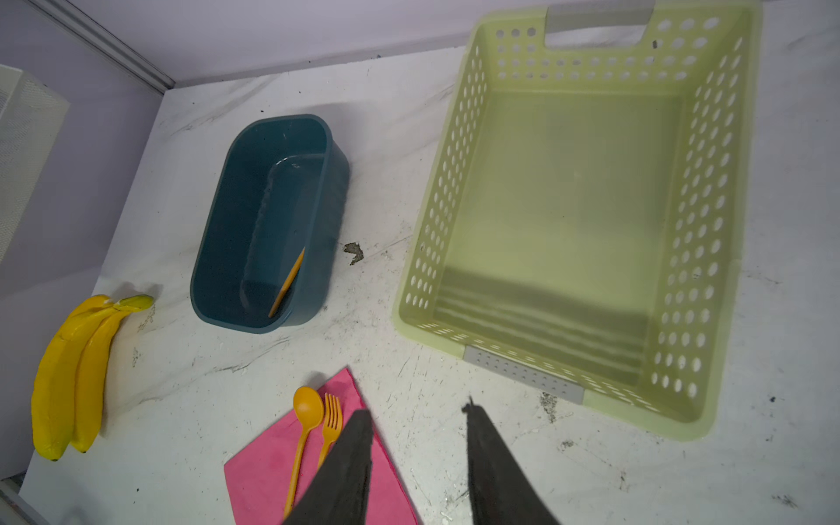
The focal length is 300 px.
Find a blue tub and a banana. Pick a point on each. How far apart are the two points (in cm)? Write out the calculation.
Blue tub: pixel (281, 192), depth ≈ 42.5 cm
Banana: pixel (92, 369), depth ≈ 44.9 cm
Difference across the image ≈ 38.8 cm
Depth difference = 44.9 − 42.5 = 2.4 cm
Total distance = √(difference across the image² + depth difference²) = √(38.8² + 2.4²) = 38.9 cm
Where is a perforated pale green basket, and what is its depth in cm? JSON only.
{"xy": [570, 274], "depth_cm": 28.0}
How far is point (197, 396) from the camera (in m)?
0.395
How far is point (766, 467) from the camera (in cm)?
21.3
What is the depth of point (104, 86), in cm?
55.7
